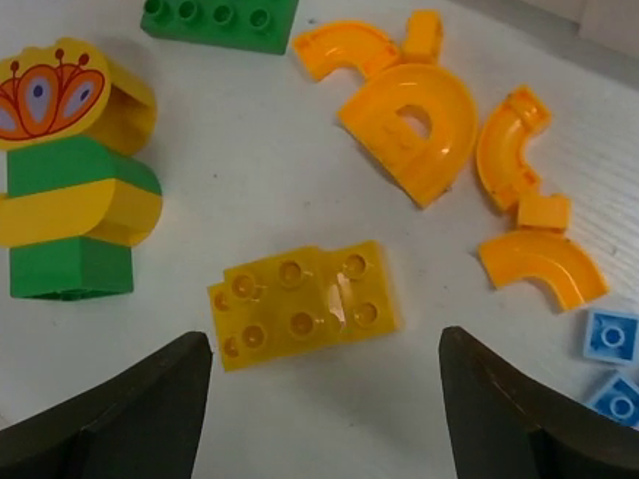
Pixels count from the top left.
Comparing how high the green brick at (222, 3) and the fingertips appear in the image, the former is higher.
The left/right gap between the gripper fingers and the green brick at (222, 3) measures 4.2 cm to the left.
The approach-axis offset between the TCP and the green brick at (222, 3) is 14.1 cm.
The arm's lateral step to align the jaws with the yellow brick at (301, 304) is 0.8 cm to the left.
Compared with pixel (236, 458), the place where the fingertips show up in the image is higher.
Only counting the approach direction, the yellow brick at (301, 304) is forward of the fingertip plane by 2.4 cm.
